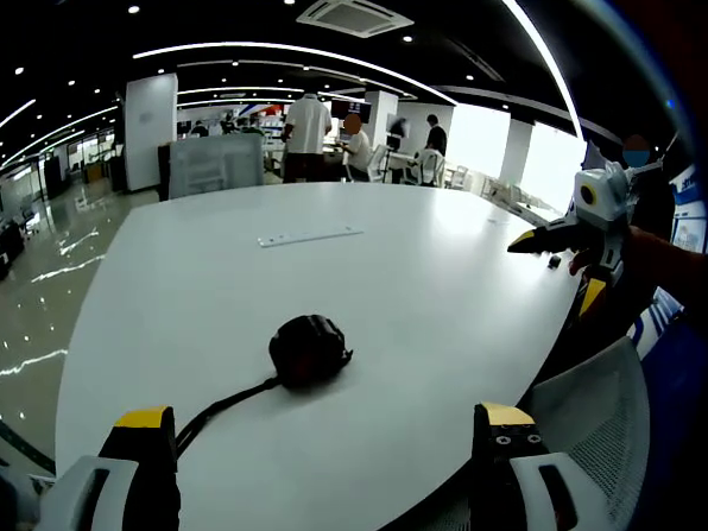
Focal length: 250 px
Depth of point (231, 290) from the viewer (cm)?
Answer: 40.7 centimetres
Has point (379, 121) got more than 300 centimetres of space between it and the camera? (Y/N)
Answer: Y
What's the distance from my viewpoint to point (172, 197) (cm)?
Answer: 93.2 centimetres
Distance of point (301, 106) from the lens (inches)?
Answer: 94.1 inches
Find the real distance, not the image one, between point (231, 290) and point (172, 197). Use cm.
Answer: 89.8 centimetres
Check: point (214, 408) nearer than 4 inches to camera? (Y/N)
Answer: N
